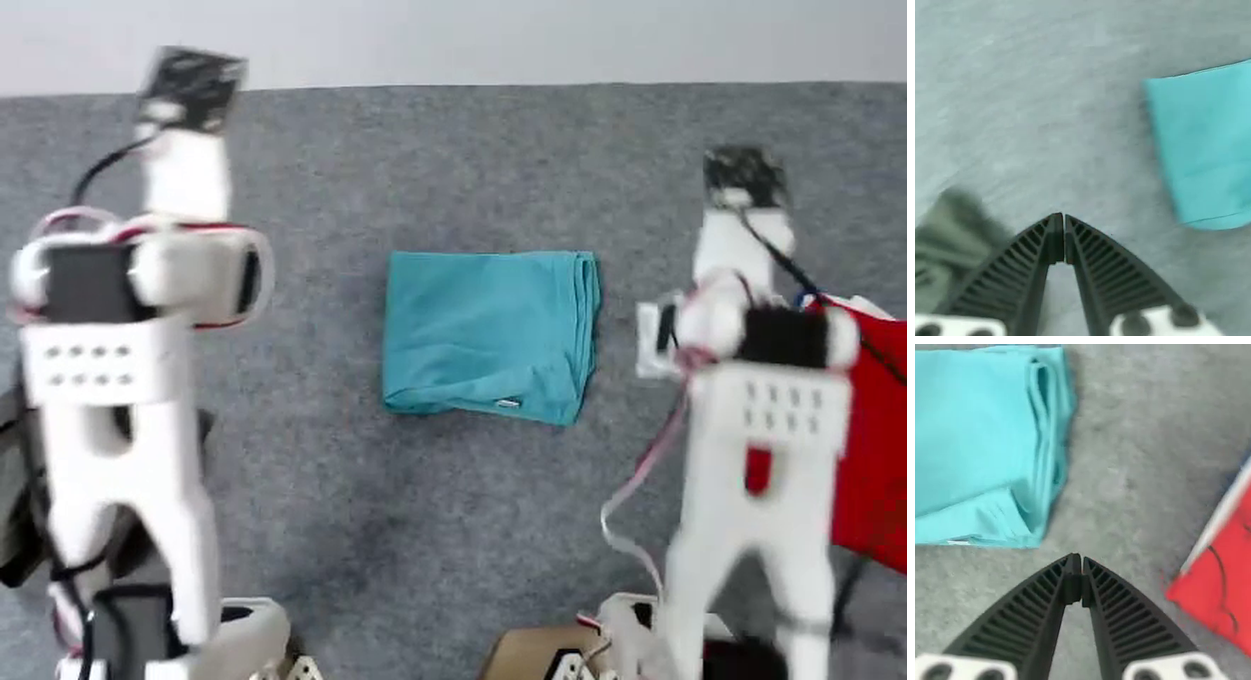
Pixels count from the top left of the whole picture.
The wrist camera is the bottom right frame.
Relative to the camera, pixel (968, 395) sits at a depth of 237mm.
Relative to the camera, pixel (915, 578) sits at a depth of 255mm.
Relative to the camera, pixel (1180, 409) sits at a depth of 251mm.
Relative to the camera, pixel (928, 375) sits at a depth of 239mm.
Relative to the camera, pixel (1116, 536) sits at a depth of 252mm.
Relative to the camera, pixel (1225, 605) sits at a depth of 218mm.
